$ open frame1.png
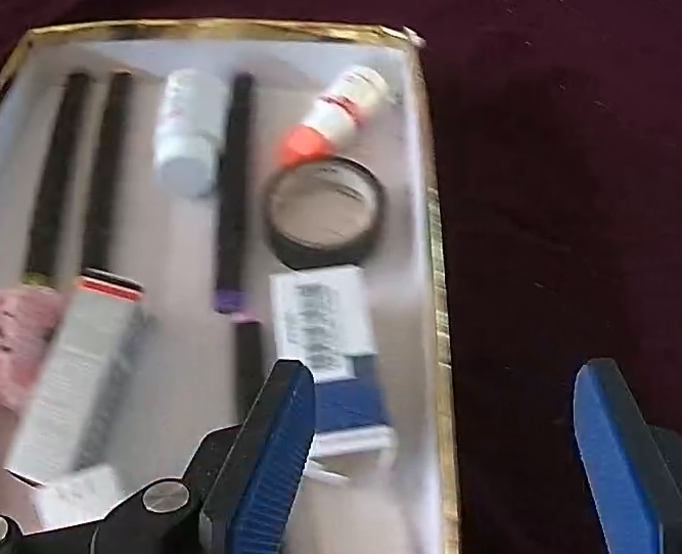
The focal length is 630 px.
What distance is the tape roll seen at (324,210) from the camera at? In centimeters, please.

29.9 centimetres.

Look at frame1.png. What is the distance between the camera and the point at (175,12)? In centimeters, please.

38.3 centimetres.

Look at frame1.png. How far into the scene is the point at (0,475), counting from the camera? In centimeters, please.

22.8 centimetres.

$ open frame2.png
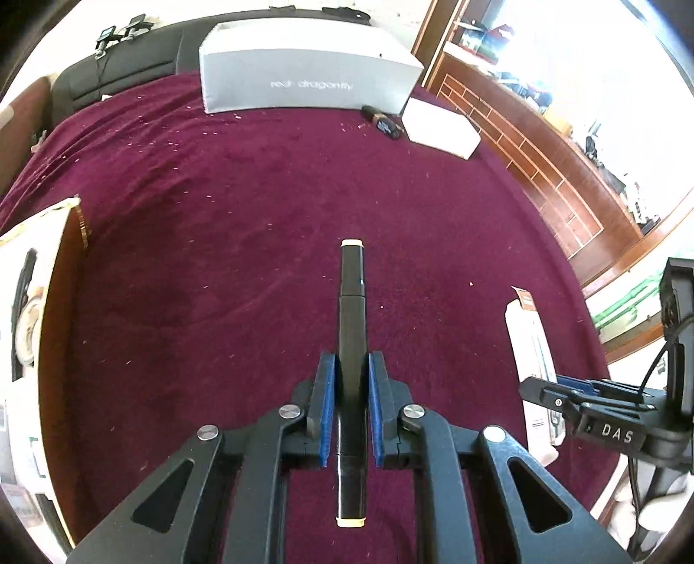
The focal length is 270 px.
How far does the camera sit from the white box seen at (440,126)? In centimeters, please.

29.4 centimetres.

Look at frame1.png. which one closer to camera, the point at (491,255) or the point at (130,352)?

The point at (130,352).

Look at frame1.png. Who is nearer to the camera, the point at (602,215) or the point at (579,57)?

The point at (602,215).

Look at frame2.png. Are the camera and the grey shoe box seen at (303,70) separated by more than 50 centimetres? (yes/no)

No.

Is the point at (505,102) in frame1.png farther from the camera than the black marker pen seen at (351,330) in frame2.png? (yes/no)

Yes.

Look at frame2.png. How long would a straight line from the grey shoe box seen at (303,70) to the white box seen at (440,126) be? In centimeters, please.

19.4 centimetres.

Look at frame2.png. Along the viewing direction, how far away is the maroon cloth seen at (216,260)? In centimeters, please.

17.8 centimetres.

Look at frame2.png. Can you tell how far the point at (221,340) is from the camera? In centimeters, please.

15.5 centimetres.

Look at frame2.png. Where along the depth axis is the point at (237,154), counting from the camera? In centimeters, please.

23.3 centimetres.

